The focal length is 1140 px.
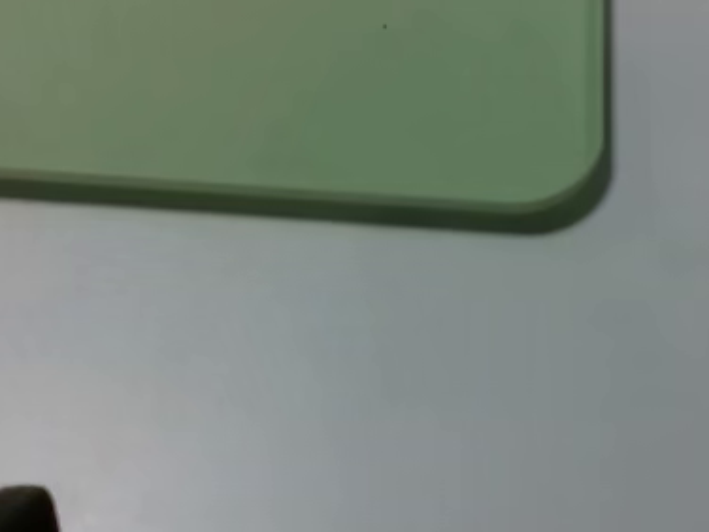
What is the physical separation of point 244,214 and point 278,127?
0.038 metres

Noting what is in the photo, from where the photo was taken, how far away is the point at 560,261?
0.404m

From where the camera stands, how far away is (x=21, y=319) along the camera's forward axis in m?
0.402

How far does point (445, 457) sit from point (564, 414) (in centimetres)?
4.2

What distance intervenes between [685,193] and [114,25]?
0.230 m

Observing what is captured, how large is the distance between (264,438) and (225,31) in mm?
170

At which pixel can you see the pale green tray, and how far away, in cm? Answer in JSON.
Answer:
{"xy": [266, 6], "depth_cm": 46.2}

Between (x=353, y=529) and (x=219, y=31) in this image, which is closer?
(x=353, y=529)

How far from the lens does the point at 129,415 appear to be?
383 millimetres

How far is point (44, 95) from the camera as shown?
44.6cm

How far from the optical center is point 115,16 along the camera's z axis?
463 millimetres

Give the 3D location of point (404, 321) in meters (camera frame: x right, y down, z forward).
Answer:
(0.017, 0.019, 0.395)

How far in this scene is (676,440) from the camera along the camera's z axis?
0.369 meters

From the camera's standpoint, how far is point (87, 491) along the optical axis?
1.218ft

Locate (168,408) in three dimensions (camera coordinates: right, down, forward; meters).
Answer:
(-0.060, 0.047, 0.384)

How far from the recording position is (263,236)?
41.4 cm
